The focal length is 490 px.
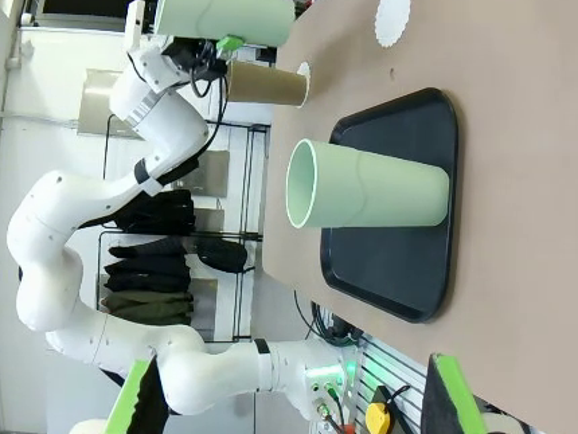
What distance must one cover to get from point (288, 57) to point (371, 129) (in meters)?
0.497

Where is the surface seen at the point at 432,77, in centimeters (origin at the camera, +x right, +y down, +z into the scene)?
(16.8, -16.5, 54.2)

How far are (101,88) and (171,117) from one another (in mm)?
3707

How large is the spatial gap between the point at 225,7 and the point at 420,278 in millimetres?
389

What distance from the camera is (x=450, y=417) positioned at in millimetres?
108

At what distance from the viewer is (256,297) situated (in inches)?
173.64

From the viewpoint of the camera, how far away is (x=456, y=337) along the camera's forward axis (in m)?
0.470

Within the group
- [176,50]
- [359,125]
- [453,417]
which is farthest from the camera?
[359,125]

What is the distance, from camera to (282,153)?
3.582 ft

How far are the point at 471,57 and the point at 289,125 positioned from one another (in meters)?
0.606

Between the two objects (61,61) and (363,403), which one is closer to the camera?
(363,403)

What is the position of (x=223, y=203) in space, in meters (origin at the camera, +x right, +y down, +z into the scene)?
(-0.580, -0.121, 4.325)

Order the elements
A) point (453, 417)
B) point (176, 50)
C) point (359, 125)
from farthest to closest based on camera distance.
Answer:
point (359, 125) → point (176, 50) → point (453, 417)

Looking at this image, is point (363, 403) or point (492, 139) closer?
point (492, 139)

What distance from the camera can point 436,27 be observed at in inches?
20.94

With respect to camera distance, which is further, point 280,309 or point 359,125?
point 280,309

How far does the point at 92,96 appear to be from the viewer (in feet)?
13.005

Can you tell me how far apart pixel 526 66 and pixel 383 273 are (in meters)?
0.324

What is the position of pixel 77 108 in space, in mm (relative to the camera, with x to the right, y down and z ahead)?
(-1847, -965, 3936)

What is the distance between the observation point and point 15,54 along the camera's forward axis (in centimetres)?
372.8

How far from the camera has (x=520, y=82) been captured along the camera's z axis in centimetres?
40.0

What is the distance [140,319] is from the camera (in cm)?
383.1

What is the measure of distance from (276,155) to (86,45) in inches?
141.95
